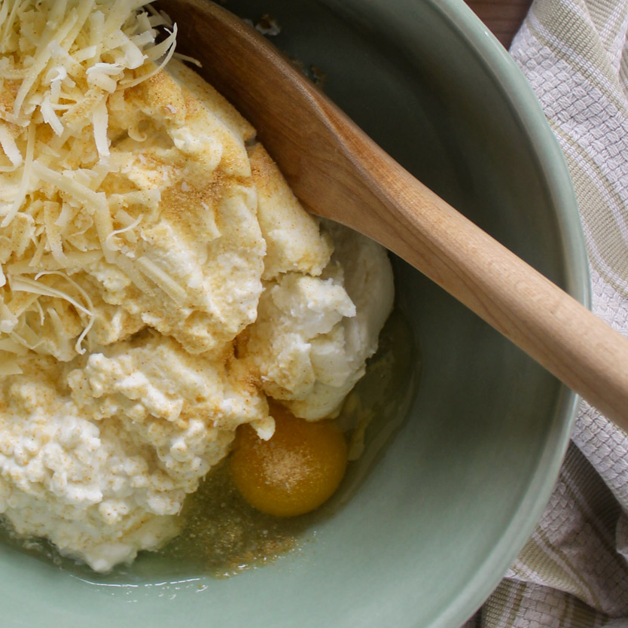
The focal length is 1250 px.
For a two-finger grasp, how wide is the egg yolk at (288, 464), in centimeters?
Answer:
4.0 cm
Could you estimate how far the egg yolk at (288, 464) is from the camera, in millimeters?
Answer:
421 mm
